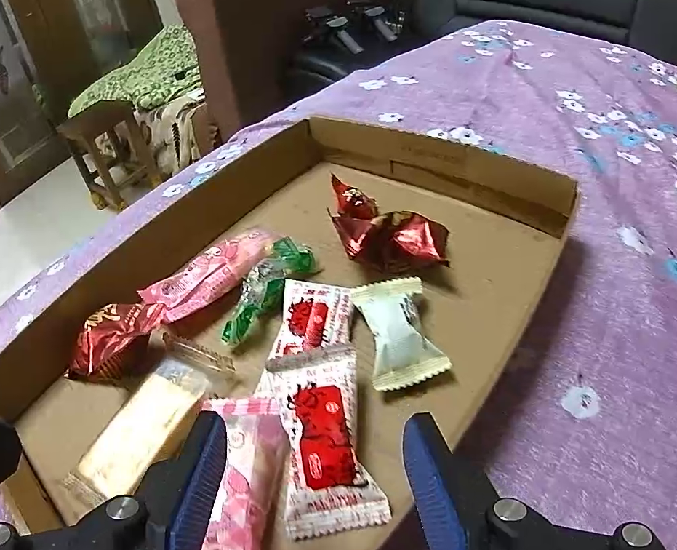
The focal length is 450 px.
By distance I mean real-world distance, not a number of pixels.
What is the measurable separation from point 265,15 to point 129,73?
134.3 cm

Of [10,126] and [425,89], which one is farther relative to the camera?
[10,126]

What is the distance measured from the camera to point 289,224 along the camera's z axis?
0.947 feet

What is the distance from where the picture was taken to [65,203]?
2.10m

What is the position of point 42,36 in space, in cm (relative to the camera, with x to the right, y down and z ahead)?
(-188.4, -160.8, 213.8)

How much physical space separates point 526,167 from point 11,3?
316.7 centimetres

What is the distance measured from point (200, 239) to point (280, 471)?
170 mm

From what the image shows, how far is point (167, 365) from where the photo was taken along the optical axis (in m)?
0.20

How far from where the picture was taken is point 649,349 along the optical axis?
185mm

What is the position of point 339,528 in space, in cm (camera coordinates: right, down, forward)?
(0.2, 9.4, 14.8)

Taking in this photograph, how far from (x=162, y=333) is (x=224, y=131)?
135.9 centimetres

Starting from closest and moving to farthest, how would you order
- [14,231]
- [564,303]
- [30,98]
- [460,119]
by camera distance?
[564,303], [460,119], [14,231], [30,98]

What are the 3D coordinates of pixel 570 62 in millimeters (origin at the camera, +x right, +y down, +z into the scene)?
(296, -274, 467)

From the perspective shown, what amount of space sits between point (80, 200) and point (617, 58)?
237.1cm

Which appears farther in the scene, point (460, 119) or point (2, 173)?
point (2, 173)

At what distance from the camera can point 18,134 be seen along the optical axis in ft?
7.51

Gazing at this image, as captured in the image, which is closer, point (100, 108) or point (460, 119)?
point (460, 119)

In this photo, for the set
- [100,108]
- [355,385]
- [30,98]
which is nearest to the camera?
[355,385]

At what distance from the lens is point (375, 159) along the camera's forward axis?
311mm

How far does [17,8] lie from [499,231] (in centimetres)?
316.1

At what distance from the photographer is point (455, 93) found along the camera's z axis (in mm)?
401

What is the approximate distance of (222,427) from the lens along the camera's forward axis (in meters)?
0.11

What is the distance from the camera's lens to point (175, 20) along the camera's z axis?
271.5 cm
